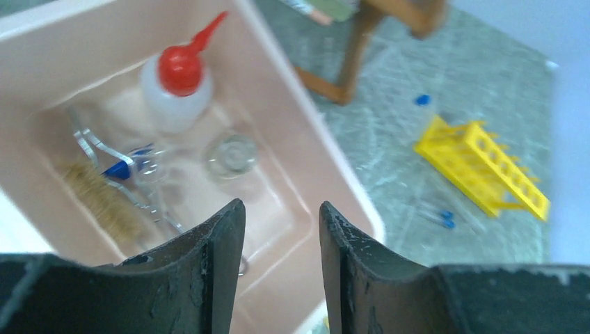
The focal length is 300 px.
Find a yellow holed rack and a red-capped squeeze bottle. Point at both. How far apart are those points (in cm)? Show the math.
Yellow holed rack: pixel (460, 149), depth ≈ 45.6 cm
Red-capped squeeze bottle: pixel (174, 76), depth ≈ 21.3 cm
Difference across the image ≈ 34.0 cm
Depth difference = 45.6 - 21.3 = 24.3 cm
Total distance = sqrt(difference across the image^2 + depth difference^2) = sqrt(34.0^2 + 24.3^2) = 41.8 cm
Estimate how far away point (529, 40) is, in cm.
65.5
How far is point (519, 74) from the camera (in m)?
0.652
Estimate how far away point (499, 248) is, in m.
0.583
